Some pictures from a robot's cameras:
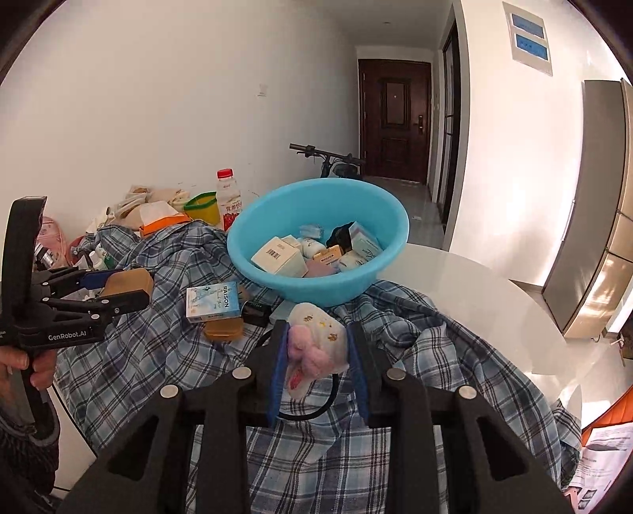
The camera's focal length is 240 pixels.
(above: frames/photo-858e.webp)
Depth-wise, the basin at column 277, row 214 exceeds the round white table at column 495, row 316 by 0.137 metres.
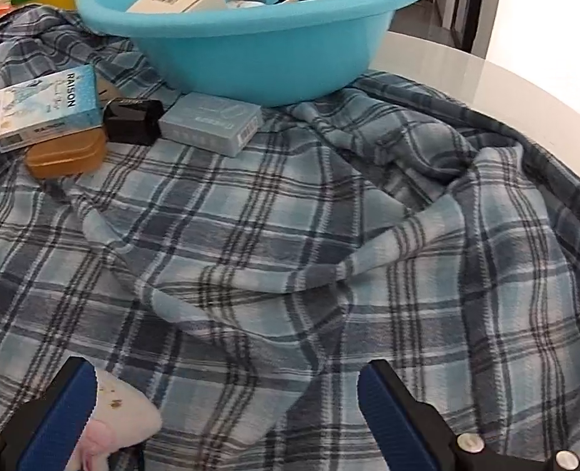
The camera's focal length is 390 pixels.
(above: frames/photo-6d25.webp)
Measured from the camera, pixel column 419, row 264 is 0.205 metres away.
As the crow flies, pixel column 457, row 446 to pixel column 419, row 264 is 0.142 metres.
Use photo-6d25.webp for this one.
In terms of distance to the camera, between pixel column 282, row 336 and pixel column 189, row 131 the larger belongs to pixel column 189, row 131.
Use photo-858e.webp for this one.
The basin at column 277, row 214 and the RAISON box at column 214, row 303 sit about 0.233 metres from each other.
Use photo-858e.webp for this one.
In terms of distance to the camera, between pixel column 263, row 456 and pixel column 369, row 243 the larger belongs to pixel column 369, row 243.
